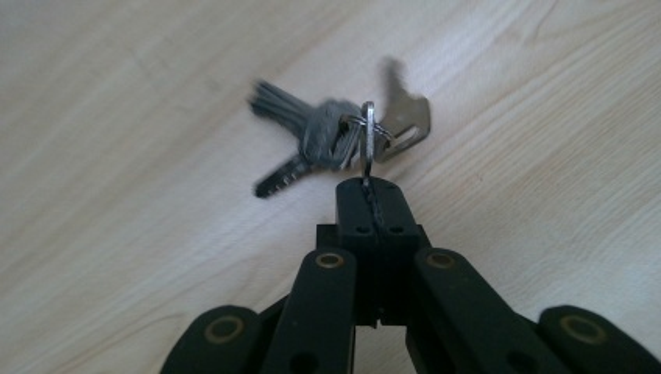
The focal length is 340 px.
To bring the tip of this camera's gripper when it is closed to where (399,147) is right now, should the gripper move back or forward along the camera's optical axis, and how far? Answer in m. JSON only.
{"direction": "forward", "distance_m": 0.020}

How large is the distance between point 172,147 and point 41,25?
8.8 cm

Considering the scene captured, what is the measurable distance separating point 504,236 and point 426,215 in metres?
0.03

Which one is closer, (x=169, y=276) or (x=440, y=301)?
(x=440, y=301)

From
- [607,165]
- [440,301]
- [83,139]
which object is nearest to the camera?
[440,301]

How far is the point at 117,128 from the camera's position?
0.15 metres

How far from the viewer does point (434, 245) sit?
0.429ft

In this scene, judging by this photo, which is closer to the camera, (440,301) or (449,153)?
(440,301)

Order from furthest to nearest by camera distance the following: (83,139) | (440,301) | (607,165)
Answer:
(83,139), (607,165), (440,301)

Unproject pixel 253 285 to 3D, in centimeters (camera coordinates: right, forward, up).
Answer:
(-3.1, 13.6, -4.0)

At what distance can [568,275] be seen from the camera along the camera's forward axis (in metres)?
0.13

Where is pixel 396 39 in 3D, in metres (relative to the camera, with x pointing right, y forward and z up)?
(0.027, 0.140, 0.061)

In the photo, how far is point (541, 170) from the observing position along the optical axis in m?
0.13

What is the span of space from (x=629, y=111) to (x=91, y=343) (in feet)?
0.77

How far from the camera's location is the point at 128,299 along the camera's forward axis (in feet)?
0.46

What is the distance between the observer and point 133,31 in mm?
151

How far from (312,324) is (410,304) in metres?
0.03

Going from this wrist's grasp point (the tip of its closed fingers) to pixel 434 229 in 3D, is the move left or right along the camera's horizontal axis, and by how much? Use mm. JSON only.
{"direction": "right", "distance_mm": 31}

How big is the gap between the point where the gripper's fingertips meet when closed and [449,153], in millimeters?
47

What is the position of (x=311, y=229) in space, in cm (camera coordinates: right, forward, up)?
(-0.8, 13.6, -1.7)

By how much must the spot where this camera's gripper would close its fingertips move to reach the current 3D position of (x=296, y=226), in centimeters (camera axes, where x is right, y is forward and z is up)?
(-2.3, 2.3, -0.8)

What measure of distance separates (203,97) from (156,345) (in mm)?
105

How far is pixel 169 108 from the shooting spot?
0.15 meters

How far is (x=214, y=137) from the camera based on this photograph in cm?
14.3

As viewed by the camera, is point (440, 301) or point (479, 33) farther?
point (479, 33)

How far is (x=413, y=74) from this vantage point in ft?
0.45

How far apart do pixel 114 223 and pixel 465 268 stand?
141 mm
